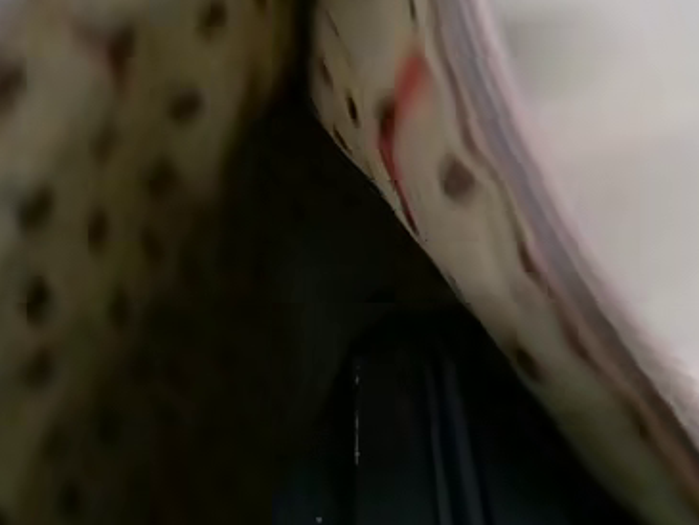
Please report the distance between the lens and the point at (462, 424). Approx. 0.063 m.
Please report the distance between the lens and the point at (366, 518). Approx. 0.058 m.
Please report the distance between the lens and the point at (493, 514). Approx. 0.058 m.
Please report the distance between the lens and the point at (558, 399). Approx. 0.064 m.
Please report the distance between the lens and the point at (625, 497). Approx. 0.062 m.
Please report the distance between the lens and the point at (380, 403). Approx. 0.064 m.
